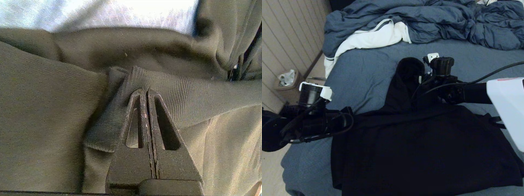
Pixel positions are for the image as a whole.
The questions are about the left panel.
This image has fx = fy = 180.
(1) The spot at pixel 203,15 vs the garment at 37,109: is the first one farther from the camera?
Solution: yes
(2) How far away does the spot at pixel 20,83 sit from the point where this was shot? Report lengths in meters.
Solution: About 0.093 meters from the camera.
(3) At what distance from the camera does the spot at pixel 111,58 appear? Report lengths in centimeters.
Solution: 14.6 centimeters from the camera.
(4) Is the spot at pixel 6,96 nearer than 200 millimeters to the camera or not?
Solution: yes
